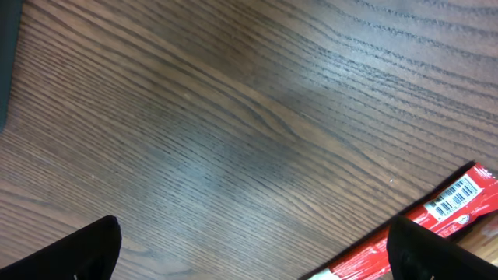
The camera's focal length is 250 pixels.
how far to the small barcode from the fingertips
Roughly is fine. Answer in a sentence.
The gap between the jaw tips and the small barcode is about 154 millimetres.
